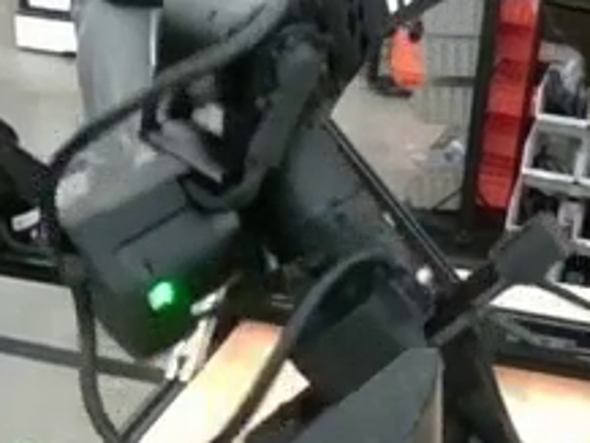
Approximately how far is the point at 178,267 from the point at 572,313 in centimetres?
50.4

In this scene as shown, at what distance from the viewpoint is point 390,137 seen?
11.143 ft

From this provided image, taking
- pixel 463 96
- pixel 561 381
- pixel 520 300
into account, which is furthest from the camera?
pixel 463 96

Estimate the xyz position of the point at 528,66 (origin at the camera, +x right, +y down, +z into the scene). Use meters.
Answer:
(0.658, -0.437, 2.400)

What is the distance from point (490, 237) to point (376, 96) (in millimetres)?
1327

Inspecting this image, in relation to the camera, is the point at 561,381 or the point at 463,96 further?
the point at 463,96

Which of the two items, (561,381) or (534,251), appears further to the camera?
(561,381)

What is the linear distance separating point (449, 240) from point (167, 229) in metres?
2.300

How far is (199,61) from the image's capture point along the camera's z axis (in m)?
0.368

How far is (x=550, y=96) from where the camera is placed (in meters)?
2.332

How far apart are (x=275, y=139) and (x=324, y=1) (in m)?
0.064

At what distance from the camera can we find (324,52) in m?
0.388

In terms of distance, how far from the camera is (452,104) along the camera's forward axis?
2.695m

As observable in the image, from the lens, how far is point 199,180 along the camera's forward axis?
0.385 meters

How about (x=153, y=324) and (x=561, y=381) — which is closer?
(x=153, y=324)

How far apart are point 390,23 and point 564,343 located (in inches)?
16.23

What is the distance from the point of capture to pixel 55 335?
244.9 cm

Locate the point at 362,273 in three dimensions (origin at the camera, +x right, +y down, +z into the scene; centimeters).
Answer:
(2.9, 2.1, 35.9)

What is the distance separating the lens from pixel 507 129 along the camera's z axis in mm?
2516

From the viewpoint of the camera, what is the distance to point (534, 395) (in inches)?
26.96

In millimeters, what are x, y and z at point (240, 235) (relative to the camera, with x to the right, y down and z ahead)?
(-21, 6, 397)

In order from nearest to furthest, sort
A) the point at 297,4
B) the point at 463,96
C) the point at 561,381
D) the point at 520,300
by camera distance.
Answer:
the point at 297,4 → the point at 561,381 → the point at 520,300 → the point at 463,96

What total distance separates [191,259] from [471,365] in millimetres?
131
